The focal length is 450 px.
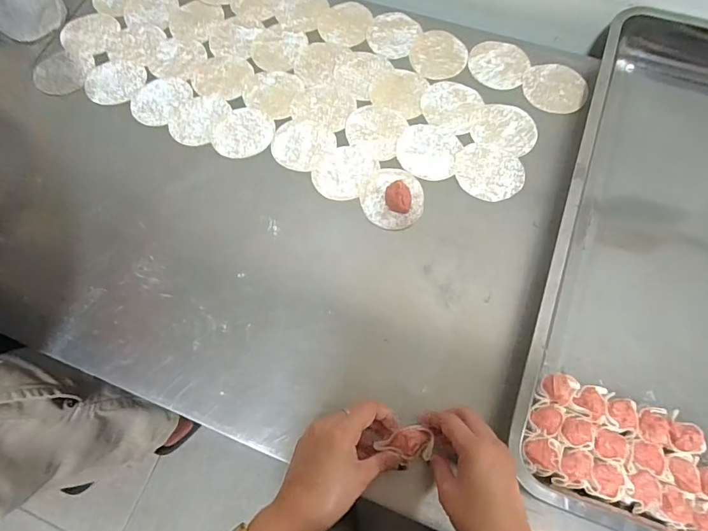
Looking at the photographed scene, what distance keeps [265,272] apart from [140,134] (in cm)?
26.0

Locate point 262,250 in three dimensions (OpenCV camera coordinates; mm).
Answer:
(-106, -17, 520)

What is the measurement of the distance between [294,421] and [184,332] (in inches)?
6.09

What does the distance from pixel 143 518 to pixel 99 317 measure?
864 mm

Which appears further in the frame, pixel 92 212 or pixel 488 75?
pixel 488 75

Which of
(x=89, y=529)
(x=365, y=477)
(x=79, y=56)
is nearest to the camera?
(x=365, y=477)

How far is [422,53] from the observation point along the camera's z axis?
610 mm

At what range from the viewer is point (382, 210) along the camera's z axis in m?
0.528

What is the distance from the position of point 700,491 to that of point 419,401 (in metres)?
0.249

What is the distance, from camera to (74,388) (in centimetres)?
61.4

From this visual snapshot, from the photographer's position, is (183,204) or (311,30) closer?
(183,204)

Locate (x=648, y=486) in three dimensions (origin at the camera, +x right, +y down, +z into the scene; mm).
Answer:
(256, 192, 388)

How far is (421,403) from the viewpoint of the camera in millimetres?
449

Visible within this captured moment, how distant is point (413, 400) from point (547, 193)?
29.0cm

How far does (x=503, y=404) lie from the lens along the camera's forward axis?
451 millimetres

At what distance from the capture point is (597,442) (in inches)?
15.92

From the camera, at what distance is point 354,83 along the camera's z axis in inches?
23.41

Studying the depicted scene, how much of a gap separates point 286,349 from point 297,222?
0.150 metres

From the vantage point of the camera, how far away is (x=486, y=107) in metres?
0.573

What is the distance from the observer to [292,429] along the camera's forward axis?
44.6 cm

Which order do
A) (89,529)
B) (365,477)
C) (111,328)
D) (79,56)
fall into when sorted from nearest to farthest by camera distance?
(365,477) < (111,328) < (79,56) < (89,529)

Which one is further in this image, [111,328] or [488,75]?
[488,75]

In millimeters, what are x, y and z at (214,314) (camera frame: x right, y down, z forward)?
(-153, 54, 493)
